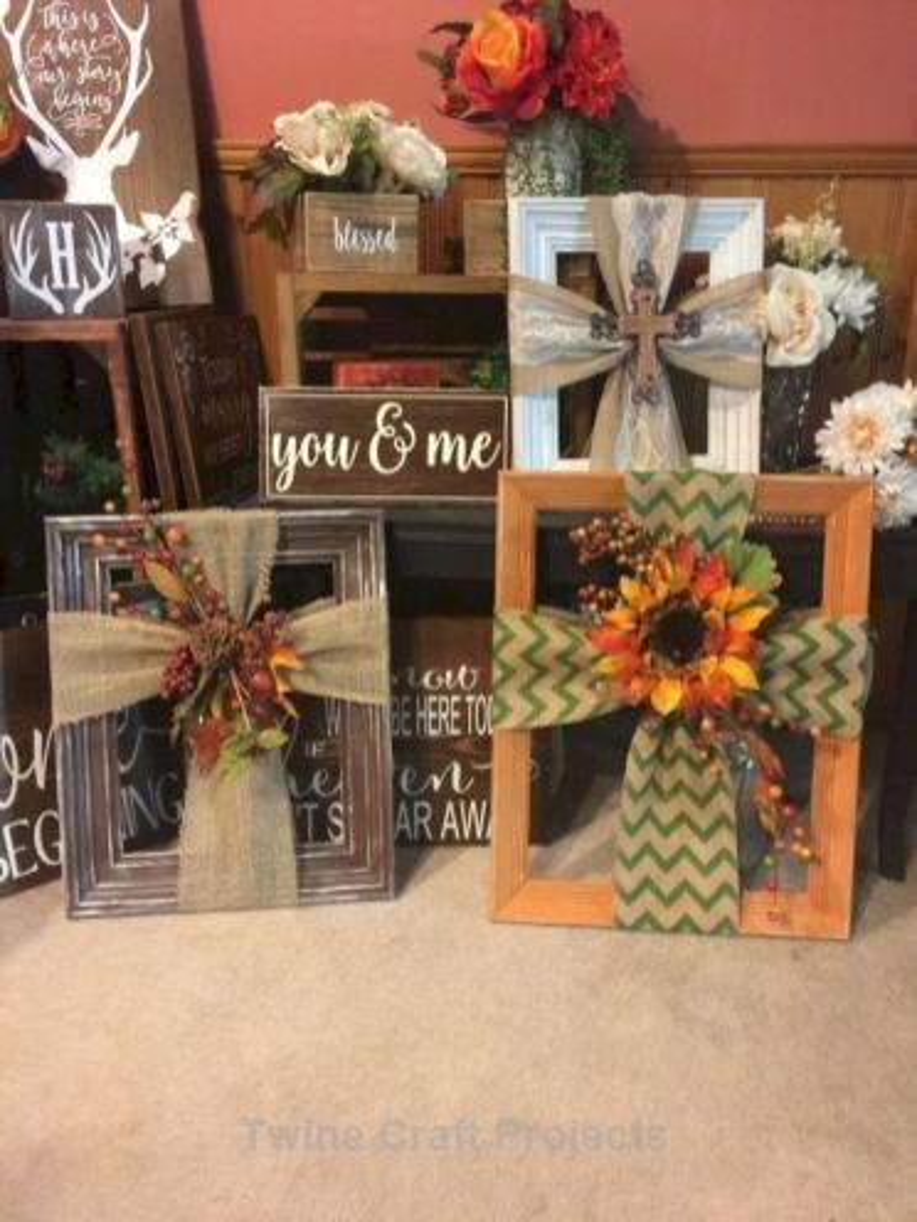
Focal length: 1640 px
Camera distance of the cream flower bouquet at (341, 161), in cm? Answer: Roughly 206.6 cm.
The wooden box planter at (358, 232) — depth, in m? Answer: I'd estimate 2.091 m.
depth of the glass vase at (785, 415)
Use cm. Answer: The depth is 212.6 cm.
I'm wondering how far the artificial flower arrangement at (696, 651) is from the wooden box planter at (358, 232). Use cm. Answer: Around 69.3 cm, point to point.
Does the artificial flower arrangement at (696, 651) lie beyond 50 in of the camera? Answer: yes
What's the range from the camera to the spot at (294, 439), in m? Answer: 2.055 m from the camera.
